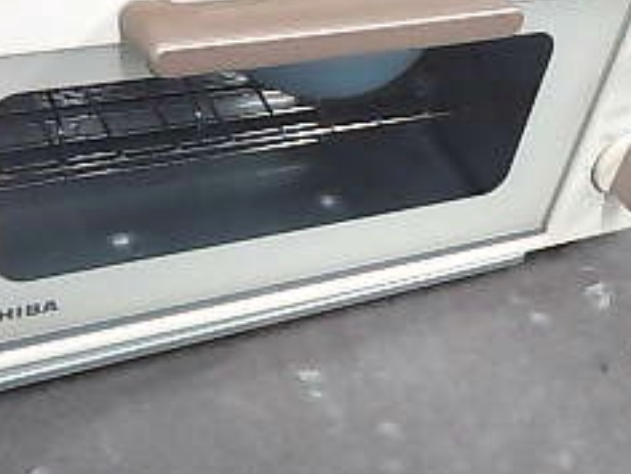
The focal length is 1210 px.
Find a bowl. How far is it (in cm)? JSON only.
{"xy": [356, 76], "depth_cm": 47.3}
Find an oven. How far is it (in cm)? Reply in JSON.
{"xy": [239, 36], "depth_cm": 37.6}
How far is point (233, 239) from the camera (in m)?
0.49
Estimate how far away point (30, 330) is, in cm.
47.3
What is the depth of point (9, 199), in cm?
41.8
